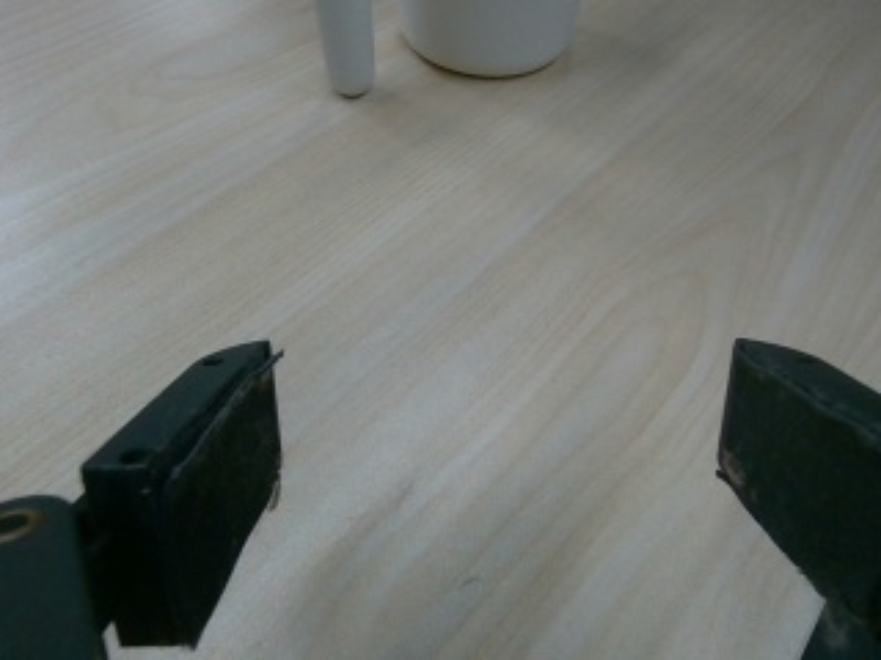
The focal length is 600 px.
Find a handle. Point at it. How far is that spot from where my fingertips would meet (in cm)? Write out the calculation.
Where the fingertips would meet: pixel (505, 370), depth ≈ 11.4 cm
Handle: pixel (345, 42), depth ≈ 19.7 cm
Ahead = object depth − fingertip depth = 19.7 − 11.4 = 8.3 cm
Right of the fingertips ≈ -4.6 cm
Down from the fingertips ≈ -10.3 cm
Distance = √(ahead² + right² + down²) = √(8.3² + (-4.6)² + (-10.3)²) = 14.0 cm
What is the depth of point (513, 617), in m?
0.12
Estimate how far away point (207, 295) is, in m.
0.16
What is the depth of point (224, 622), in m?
0.12
